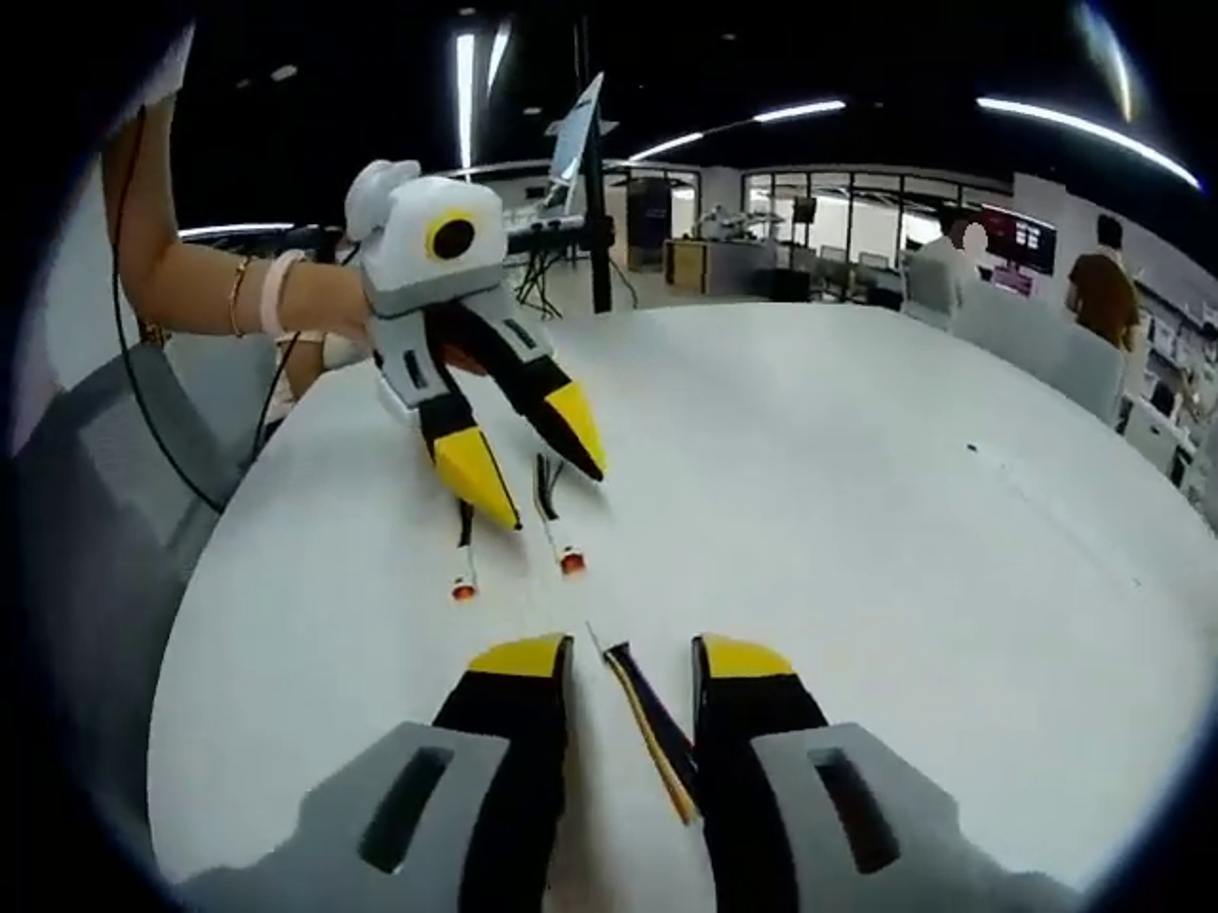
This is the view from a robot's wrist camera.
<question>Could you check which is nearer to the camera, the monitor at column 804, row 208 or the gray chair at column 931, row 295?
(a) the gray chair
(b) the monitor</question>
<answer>a</answer>
